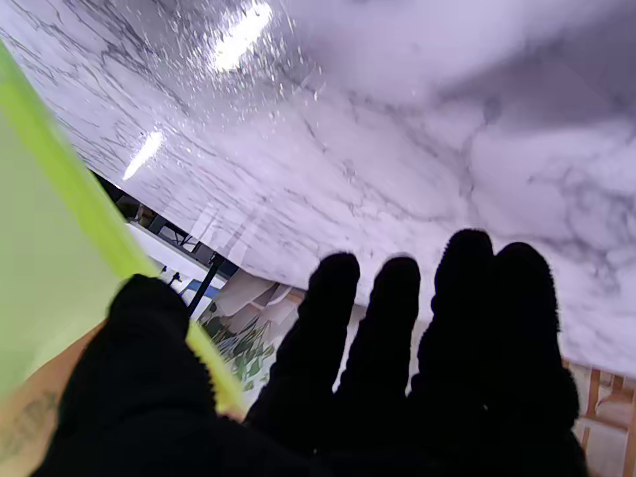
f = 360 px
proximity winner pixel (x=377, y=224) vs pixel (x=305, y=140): pixel (x=305, y=140)
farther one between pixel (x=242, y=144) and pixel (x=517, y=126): pixel (x=242, y=144)
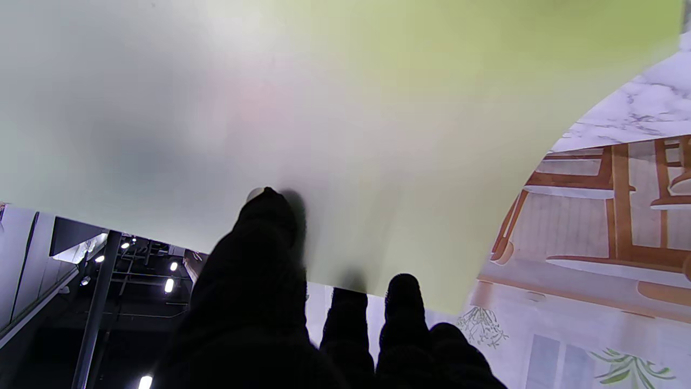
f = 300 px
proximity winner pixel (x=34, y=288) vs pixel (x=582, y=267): pixel (x=582, y=267)
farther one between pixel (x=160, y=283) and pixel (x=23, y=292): pixel (x=160, y=283)
